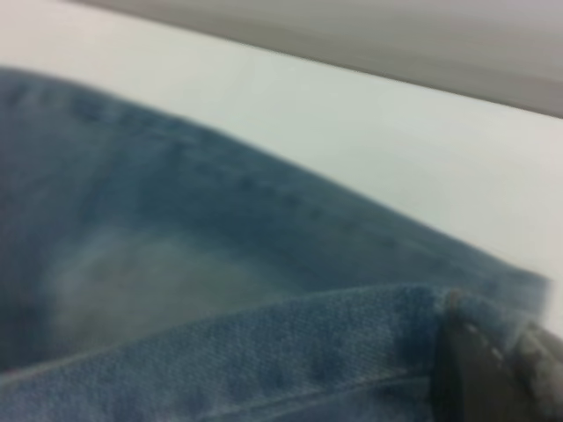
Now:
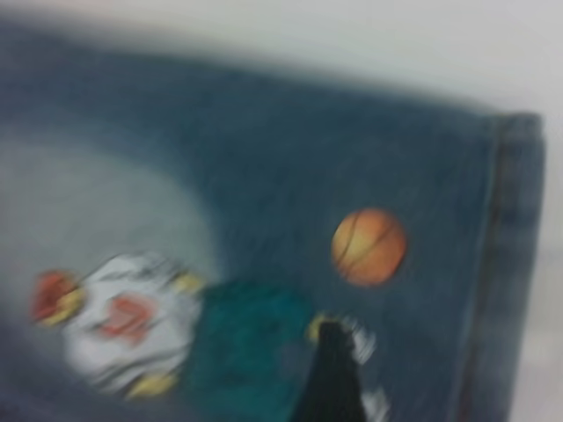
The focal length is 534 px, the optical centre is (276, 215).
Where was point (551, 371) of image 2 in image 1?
out of view
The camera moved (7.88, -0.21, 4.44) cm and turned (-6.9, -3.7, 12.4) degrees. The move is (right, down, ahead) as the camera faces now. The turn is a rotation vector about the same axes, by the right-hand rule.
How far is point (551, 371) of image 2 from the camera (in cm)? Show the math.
Same point in image 1: out of view, so can't triangulate
Depth by eye ≈ 22.6 cm
